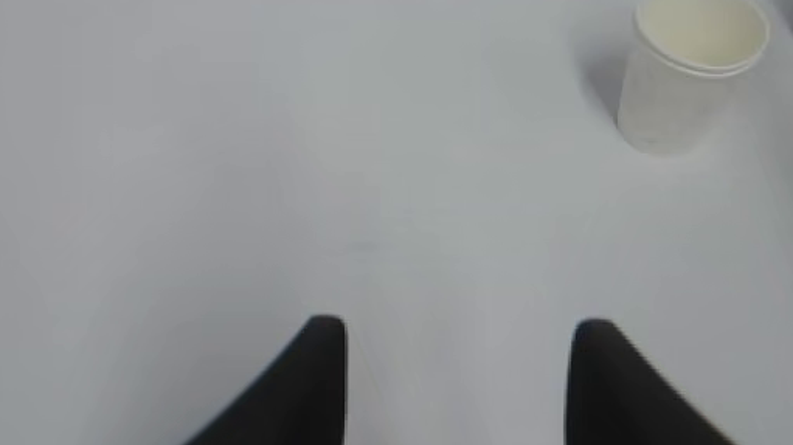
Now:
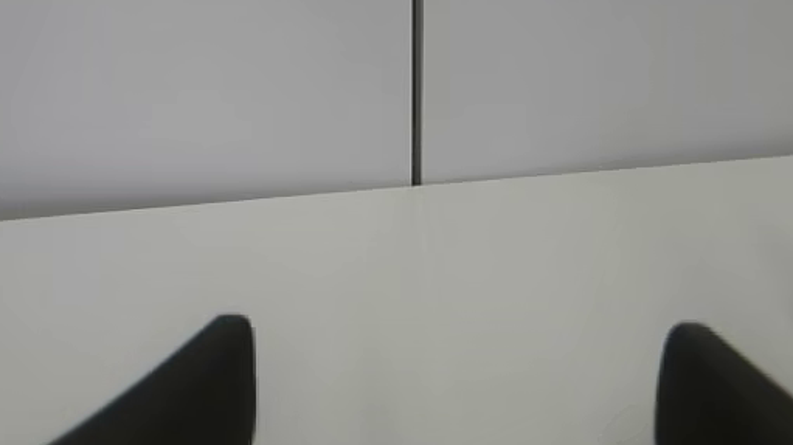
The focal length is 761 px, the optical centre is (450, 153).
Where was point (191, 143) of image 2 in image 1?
out of view
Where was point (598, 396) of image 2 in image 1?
[571, 10]
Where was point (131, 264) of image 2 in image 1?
out of view
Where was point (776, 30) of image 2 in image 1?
out of view
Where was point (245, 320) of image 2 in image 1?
on the gripper
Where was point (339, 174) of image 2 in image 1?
out of view
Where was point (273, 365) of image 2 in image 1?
out of view
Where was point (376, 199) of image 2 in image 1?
out of view
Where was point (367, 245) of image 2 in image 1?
out of view
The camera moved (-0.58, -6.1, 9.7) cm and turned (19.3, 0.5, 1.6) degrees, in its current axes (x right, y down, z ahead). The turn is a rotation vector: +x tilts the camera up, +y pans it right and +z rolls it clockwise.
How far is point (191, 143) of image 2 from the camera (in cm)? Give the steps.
Same point in image 1: out of view, so can't triangulate
Estimated depth ~ 58.7 cm
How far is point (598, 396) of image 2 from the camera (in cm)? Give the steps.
Same point in image 1: (571, 10)
Lens distortion: small
With the camera's turn undone = (571, 10) rotated by (-19.3, -0.5, -1.6) degrees = (563, 266)
Parallax in y = 266 - 396 = -130 px
Pixels from centre = 266 - 153 = 113 px
Depth = (focal length * move down - pixels from centre * move ahead) / parallax = (761 * (-6.1) - 113 * 9.7) / (-130) = (-4642.1 - 1096.1) / (-130) = -5738.2 / (-130) = 44.1 cm
